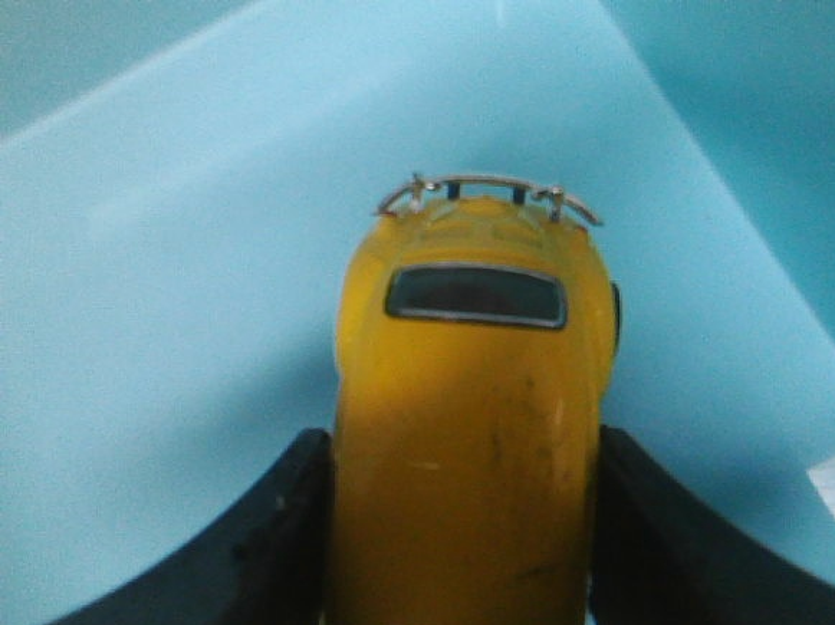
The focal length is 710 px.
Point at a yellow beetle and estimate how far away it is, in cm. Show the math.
Location: (466, 447)
Endpoints: (335, 427), (598, 448)
Span in pixels = √((598 - 335)² + (448 - 427)²) = 264 px
Physical span ≈ 3.6 cm
Distance = focal length × physical span / span in pixels = 710 × 3.6 / 264 = 9.7 cm
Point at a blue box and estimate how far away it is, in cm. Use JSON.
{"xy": [173, 288], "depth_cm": 18.1}
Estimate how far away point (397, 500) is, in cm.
8.9
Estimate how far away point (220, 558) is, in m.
0.07
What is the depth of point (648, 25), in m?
0.17
